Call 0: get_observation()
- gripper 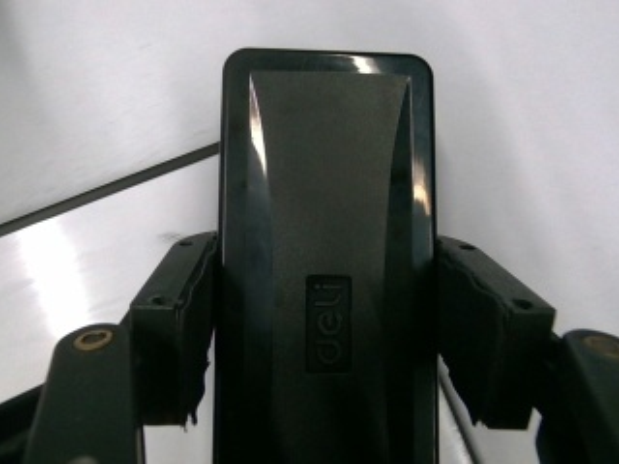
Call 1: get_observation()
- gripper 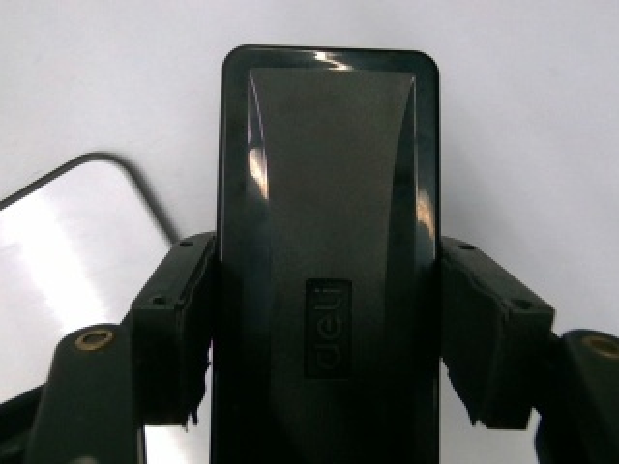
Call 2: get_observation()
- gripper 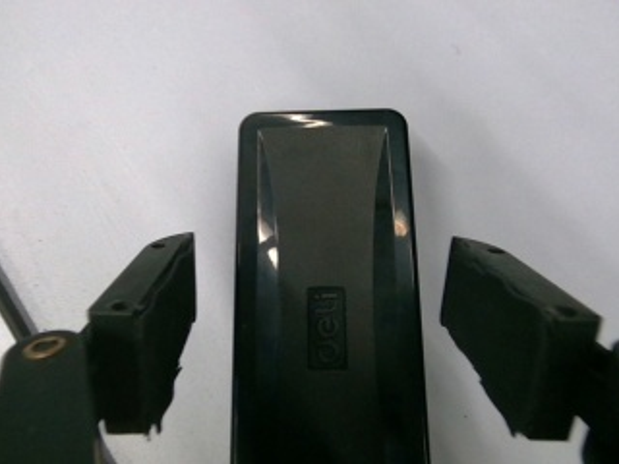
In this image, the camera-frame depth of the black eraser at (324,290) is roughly 4.5 in.
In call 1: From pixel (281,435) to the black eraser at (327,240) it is 1.5 in.
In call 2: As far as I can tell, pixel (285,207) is 4.7 in from the camera.
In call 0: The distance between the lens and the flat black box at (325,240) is 3.2 in.
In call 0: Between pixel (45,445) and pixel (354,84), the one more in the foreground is pixel (45,445).
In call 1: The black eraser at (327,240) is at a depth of 3.2 in.
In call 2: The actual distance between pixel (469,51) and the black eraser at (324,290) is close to 4.3 in.
